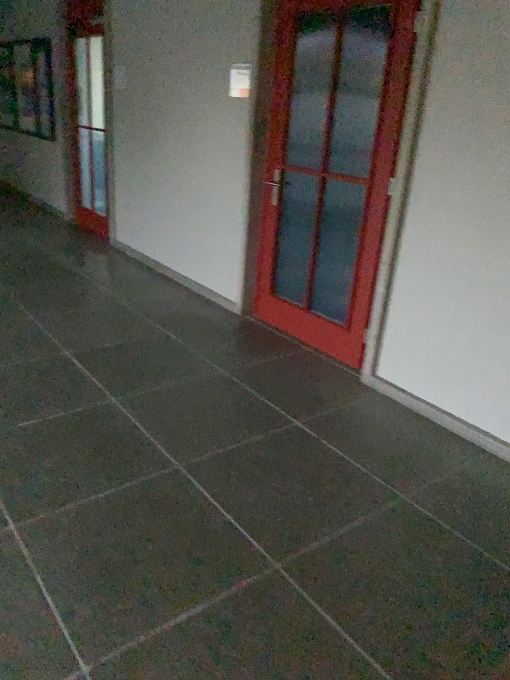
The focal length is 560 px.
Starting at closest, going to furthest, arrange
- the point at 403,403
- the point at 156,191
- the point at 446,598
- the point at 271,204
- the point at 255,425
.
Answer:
the point at 446,598
the point at 255,425
the point at 403,403
the point at 271,204
the point at 156,191

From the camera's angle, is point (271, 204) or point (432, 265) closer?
point (432, 265)

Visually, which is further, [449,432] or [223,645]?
[449,432]

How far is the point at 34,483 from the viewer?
2252 millimetres

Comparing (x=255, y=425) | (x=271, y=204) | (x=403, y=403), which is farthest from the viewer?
(x=271, y=204)

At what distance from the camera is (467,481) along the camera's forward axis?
2.47 m

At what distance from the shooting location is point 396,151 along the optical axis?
2889 mm

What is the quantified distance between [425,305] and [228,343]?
1.34 metres

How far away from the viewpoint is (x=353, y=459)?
257cm

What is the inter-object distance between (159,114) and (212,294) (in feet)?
5.29

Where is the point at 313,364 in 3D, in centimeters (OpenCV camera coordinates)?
(37, 19, 348)

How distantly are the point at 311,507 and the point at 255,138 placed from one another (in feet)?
8.52

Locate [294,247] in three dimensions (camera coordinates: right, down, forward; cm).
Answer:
(27, -57, 376)

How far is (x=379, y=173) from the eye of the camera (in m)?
2.91

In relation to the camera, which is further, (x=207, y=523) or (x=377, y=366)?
(x=377, y=366)

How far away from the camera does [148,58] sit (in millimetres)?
4738

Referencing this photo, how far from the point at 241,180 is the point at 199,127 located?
0.65 metres

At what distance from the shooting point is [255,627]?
171cm

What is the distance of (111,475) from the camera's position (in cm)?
234

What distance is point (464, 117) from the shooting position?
256cm

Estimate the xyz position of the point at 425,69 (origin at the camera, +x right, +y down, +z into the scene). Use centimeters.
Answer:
(83, -127, 273)

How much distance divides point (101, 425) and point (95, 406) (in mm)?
178

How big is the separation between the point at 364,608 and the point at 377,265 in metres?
1.81
